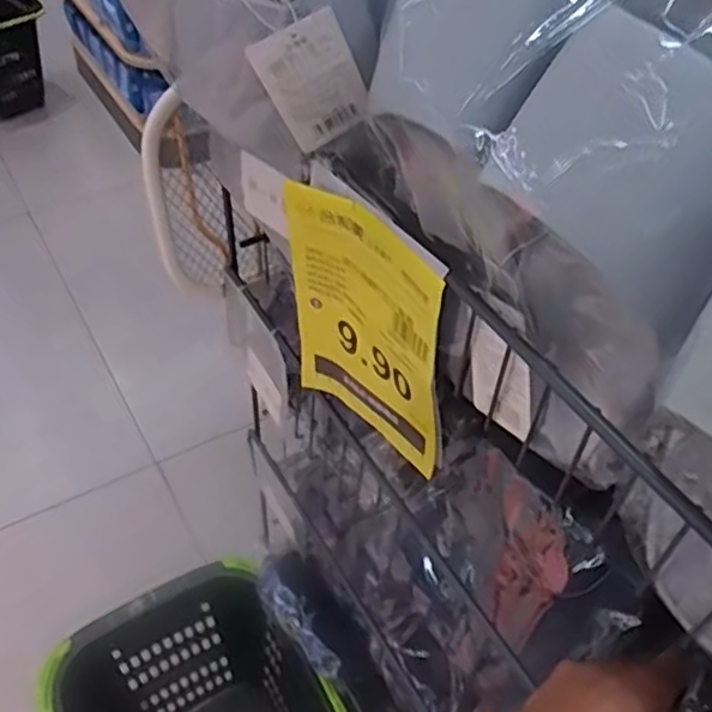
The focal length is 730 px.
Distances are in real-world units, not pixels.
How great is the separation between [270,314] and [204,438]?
4.002 feet

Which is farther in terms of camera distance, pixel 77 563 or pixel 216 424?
pixel 216 424

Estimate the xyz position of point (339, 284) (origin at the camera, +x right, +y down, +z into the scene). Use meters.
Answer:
(-0.011, -0.050, 0.508)

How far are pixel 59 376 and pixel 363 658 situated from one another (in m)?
1.402

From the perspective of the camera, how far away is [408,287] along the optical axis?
1.443ft

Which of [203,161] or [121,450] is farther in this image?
[121,450]

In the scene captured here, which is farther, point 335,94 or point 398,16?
point 335,94

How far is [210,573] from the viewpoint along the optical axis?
119.3 cm

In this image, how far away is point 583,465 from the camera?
0.391m

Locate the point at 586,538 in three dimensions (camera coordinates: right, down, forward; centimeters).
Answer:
(17.3, 13.7, 54.6)

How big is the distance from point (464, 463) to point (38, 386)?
5.679ft

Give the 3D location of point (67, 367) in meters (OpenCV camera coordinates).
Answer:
(-0.832, 0.033, 2.108)

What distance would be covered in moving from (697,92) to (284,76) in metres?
0.212

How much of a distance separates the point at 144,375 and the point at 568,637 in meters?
1.722

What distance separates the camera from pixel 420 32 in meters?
0.350

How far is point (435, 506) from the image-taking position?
2.145ft

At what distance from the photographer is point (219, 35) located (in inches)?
14.80

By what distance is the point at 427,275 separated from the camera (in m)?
0.409

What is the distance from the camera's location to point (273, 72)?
0.384 metres

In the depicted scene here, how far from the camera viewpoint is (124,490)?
1.843m

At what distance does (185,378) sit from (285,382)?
4.530 feet

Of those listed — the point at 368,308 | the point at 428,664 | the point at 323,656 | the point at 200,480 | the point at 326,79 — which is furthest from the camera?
the point at 200,480

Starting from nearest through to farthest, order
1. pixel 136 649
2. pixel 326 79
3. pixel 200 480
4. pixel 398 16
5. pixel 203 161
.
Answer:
pixel 398 16 < pixel 326 79 < pixel 203 161 < pixel 136 649 < pixel 200 480
